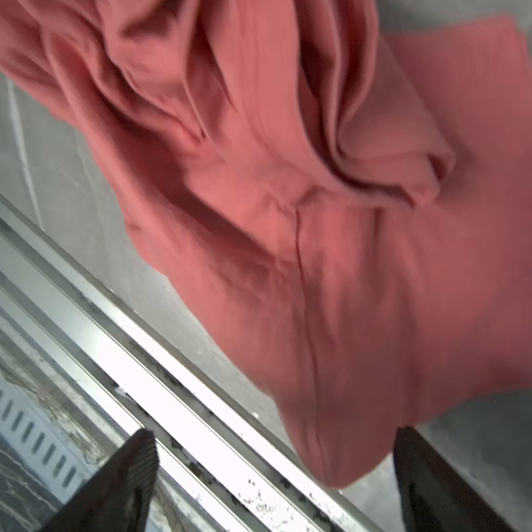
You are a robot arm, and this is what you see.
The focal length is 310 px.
(1) Please estimate the fingertips' distance from the pink fabric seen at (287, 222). I need it in centimeters.
Solution: Estimated at 7.7 centimeters.
